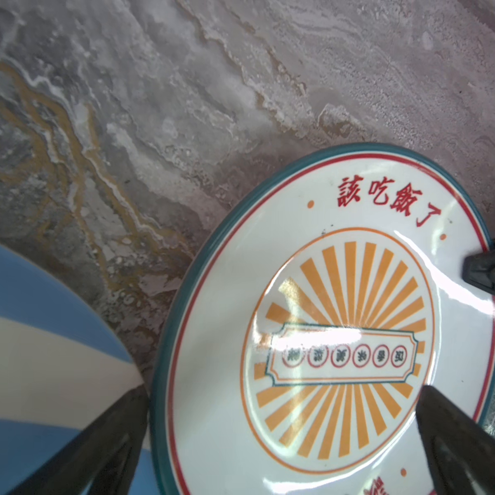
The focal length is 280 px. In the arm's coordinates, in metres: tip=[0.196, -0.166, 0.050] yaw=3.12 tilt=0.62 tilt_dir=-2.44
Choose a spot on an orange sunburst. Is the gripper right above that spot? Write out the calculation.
Orange sunburst: pixel (317, 300)
Where the gripper would land: (244, 360)
Gap right in the image ≈ 0.040 m
Gap up in the image ≈ 0.021 m
Image right, in the arm's axes = (cos(yaw), sin(yaw)) = (cos(3.12), sin(3.12)) = (-1.000, 0.022)
Image up, in the arm's axes = (-sin(yaw), cos(yaw)) = (-0.022, -1.000)
Move = gap right × image right + gap up × image up = 0.040 × (-1.000, 0.022) + 0.021 × (-0.022, -1.000) = (-0.040, -0.020) m
New position = tip + move = (0.196, -0.166) + (-0.040, -0.020) = (0.156, -0.186) m
Length of the move = √((-0.040)² + (-0.020)²) = 0.045 m
Lined up (within 0.02 m)? 0.045 ≥ 0.02, so no
